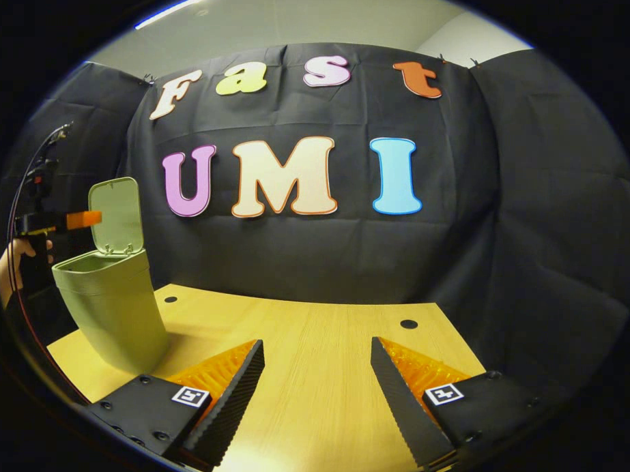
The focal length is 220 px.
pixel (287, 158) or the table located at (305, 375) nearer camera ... The table located at (305, 375).
